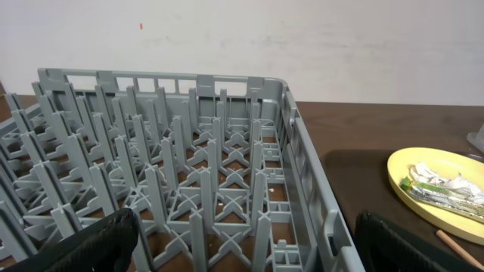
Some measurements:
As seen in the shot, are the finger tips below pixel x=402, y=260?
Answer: no
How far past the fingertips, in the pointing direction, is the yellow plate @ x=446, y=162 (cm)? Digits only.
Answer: 26.9
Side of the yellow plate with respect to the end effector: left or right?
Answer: right
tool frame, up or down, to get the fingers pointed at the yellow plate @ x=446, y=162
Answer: down
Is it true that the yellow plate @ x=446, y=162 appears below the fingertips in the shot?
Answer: no
